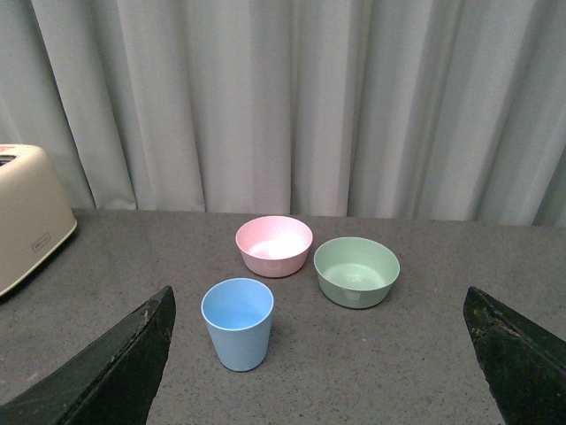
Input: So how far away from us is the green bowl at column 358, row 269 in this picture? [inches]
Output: The distance from the camera to the green bowl at column 358, row 269 is 21.5 in.
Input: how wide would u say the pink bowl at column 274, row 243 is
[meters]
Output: The width of the pink bowl at column 274, row 243 is 0.112 m.
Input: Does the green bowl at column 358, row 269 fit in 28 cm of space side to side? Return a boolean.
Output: true
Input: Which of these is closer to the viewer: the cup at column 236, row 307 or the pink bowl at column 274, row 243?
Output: Between the cup at column 236, row 307 and the pink bowl at column 274, row 243, the one more in the foreground is the cup.
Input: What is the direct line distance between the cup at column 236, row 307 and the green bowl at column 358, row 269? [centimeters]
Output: From the cup at column 236, row 307 to the green bowl at column 358, row 269 it is 21.5 cm.
